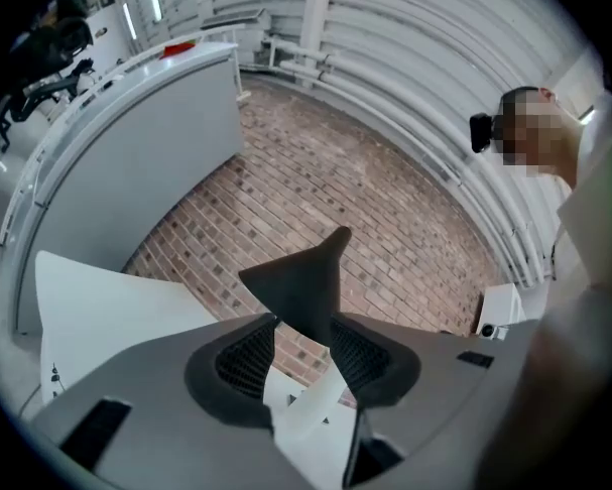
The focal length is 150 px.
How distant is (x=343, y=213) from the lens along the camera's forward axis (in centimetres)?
82.0

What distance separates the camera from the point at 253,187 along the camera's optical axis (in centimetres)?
77.8

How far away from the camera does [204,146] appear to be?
537mm

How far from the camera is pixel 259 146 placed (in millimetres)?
865

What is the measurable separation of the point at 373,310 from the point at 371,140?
1.282 metres

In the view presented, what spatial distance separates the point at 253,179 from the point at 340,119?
101.2 centimetres

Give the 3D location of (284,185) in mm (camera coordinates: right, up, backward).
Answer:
(-118, 338, -810)

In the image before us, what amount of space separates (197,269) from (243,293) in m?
0.257

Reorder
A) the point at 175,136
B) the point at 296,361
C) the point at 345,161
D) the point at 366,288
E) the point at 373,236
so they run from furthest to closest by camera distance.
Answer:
the point at 345,161, the point at 373,236, the point at 366,288, the point at 296,361, the point at 175,136

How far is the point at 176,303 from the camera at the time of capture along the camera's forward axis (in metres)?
0.416

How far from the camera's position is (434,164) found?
1.091 meters

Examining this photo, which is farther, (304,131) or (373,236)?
(304,131)

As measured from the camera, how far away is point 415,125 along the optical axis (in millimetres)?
855

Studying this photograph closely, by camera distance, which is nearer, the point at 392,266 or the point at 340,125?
the point at 392,266

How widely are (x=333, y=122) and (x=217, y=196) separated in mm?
1110

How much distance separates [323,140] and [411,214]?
81.8 centimetres

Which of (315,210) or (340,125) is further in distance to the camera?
(340,125)

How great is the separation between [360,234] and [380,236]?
13.2cm

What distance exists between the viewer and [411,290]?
76.2 centimetres

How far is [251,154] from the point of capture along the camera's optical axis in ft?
2.746

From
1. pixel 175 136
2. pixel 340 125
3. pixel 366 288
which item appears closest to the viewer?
pixel 175 136

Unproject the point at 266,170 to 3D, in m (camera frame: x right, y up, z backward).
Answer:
(-0.231, 0.437, -0.820)

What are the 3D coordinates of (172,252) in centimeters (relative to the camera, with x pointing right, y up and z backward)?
(-67.2, -4.4, -61.8)
